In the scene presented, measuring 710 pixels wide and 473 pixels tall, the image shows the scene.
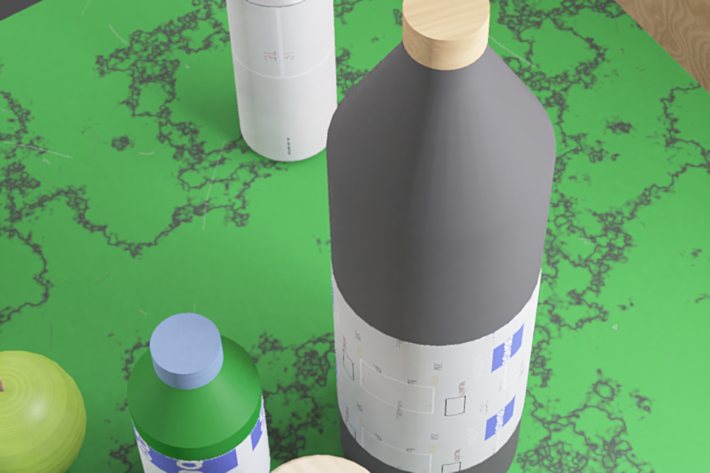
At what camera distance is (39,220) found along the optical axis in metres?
0.947

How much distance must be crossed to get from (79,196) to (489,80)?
0.377m

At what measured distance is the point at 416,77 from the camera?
0.628 metres

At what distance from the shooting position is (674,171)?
3.146 feet

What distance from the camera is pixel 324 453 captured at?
867 mm

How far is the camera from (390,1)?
40.55 inches

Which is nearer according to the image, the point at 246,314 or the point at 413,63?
the point at 413,63

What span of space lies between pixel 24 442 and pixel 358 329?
0.586 feet

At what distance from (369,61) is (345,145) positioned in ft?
1.132

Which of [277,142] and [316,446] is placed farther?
[277,142]

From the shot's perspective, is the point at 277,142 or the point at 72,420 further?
the point at 277,142

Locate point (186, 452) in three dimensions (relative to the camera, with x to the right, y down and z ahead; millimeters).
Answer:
(-73, 94, 774)

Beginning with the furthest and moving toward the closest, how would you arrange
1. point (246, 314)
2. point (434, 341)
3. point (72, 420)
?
point (246, 314)
point (72, 420)
point (434, 341)

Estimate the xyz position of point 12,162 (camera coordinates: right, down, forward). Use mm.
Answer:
(-186, -40, 969)

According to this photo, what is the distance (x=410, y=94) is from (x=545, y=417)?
0.289 m

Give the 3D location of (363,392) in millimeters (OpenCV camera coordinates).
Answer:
(4, 68, 779)

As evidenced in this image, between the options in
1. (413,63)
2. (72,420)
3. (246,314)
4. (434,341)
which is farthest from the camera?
(246,314)

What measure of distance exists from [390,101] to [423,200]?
39mm

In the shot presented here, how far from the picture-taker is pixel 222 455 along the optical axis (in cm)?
78.2

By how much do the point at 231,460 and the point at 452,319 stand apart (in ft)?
0.470

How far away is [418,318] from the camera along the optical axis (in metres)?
0.704

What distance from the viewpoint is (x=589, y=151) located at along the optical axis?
0.967 meters

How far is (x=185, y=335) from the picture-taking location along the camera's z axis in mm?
756
